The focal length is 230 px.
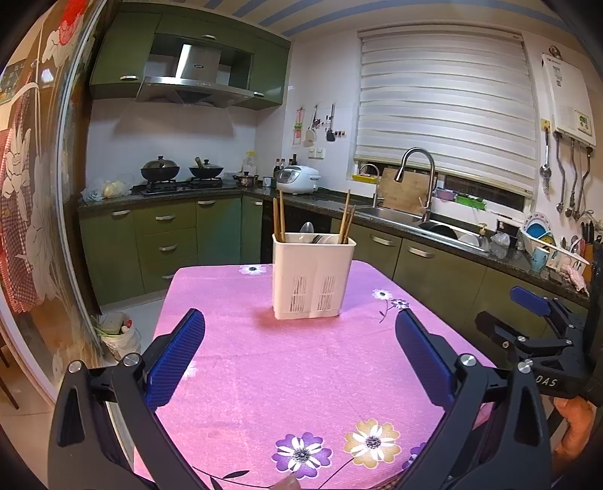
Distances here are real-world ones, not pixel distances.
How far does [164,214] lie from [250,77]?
53.68 inches

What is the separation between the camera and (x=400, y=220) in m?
1.199

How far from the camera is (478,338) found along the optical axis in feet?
2.396

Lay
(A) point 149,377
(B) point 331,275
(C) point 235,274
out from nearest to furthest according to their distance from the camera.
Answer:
(A) point 149,377, (B) point 331,275, (C) point 235,274

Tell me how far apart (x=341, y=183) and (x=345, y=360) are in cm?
161.0

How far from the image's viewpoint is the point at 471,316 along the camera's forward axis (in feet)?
2.484

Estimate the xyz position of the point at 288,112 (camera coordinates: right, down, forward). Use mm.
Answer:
(-97, -1268, 1932)

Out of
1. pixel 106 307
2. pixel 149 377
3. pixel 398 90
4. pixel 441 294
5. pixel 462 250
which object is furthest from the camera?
pixel 398 90

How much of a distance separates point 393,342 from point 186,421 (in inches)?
14.39

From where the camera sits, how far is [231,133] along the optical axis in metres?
2.074

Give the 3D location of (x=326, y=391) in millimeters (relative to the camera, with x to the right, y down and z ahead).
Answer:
(38, 201, 279)

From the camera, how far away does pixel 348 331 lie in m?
0.412

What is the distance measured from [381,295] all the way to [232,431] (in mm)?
459

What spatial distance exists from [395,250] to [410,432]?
86.9 cm

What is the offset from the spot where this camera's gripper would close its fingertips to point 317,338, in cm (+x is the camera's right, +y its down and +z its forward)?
(3.2, 12.6, 25.9)

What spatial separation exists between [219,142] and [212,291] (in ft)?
6.446

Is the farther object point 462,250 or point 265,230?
point 265,230

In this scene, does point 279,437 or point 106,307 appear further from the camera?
point 106,307

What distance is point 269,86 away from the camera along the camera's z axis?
174.2 cm

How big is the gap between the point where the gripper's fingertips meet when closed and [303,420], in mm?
207

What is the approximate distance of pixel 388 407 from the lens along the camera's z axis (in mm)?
249

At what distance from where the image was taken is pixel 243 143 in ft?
7.228

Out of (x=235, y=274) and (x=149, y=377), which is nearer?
(x=149, y=377)

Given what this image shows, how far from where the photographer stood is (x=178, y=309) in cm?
41.4

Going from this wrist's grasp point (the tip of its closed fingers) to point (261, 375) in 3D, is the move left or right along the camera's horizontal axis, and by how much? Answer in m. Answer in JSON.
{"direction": "left", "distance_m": 0.054}

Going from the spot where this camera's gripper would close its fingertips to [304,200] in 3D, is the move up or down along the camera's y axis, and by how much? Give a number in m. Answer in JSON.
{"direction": "up", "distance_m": 0.332}

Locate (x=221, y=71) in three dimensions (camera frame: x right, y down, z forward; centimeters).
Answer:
(-76.9, -173.9, 172.0)
